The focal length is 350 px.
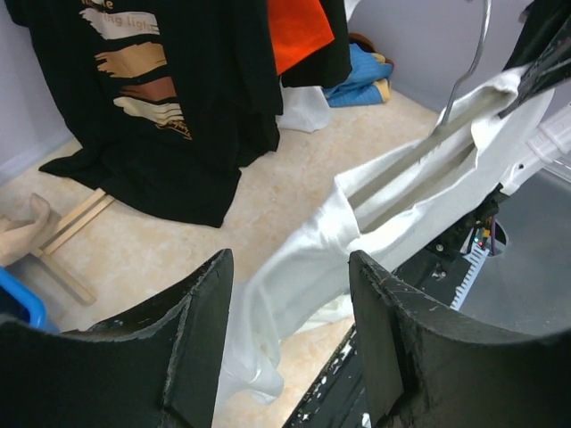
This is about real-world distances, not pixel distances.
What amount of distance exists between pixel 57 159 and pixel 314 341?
633 mm

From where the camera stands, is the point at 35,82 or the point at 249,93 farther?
the point at 35,82

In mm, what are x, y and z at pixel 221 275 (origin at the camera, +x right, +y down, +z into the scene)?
(-24, 22, 125)

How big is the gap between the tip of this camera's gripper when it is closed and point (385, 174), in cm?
12.0

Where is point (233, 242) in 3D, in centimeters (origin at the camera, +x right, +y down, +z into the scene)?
(-10.8, 5.4, 66.4)

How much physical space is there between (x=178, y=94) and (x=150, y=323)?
527mm

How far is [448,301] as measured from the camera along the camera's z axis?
623mm

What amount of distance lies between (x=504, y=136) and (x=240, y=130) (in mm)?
532

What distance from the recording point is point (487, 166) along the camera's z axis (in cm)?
30.9

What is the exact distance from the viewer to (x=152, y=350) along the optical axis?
6.5cm

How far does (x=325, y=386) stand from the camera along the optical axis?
55.3cm

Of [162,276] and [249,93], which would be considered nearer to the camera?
[249,93]

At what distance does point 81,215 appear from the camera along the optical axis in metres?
0.649

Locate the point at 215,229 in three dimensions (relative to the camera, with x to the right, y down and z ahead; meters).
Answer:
(-0.145, 0.029, 0.676)

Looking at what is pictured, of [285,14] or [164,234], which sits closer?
[285,14]

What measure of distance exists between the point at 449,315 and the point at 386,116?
833mm

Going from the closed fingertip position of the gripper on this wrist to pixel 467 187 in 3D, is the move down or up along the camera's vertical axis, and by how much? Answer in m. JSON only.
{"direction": "up", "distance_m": 0.043}

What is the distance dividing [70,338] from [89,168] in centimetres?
76.9

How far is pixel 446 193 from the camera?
0.285m

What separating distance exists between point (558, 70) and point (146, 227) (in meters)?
0.644

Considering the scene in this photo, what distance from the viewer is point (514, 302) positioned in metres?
0.631

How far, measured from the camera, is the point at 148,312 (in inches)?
3.29

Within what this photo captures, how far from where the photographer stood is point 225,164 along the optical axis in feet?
2.169

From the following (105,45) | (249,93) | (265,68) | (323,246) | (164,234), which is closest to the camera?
(323,246)

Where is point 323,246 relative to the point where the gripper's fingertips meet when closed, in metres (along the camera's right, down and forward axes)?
(0.018, -0.001, 0.046)

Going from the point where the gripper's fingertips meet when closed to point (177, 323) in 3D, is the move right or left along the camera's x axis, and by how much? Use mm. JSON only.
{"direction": "left", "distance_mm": 27}

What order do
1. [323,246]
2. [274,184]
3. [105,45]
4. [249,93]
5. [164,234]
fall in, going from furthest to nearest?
[274,184]
[164,234]
[105,45]
[249,93]
[323,246]
